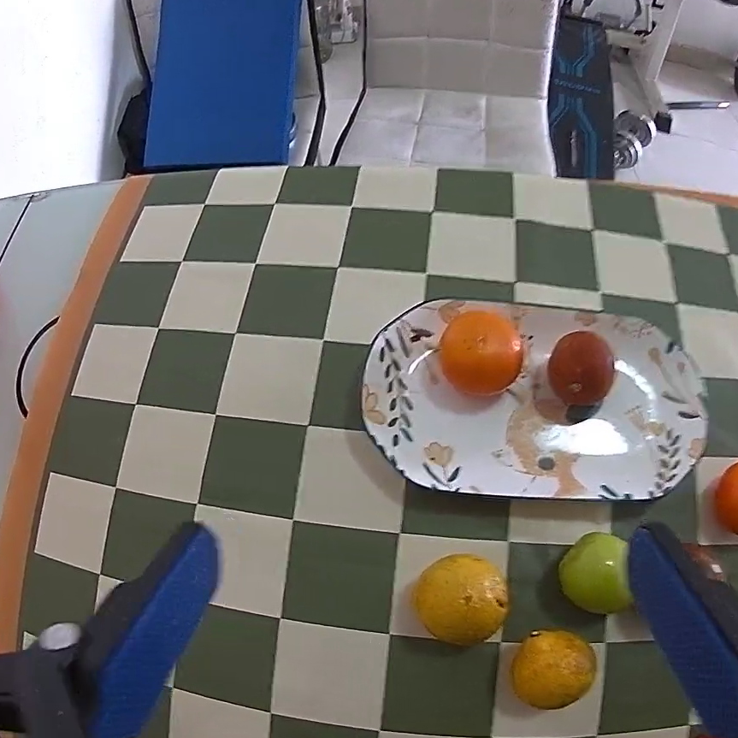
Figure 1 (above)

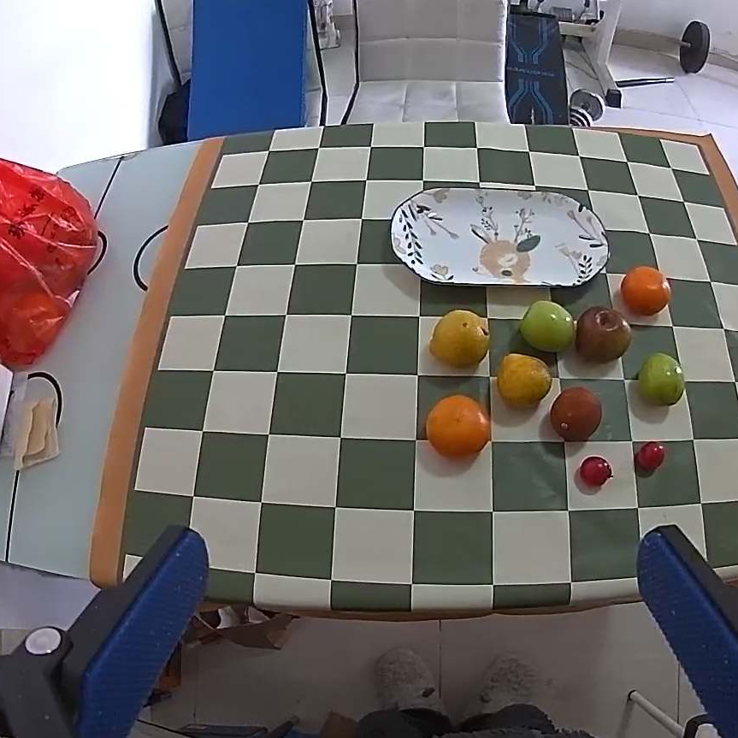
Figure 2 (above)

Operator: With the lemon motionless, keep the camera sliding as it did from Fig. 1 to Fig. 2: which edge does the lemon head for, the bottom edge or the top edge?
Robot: the top edge
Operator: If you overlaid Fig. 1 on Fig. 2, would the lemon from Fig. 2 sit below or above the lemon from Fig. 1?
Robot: above
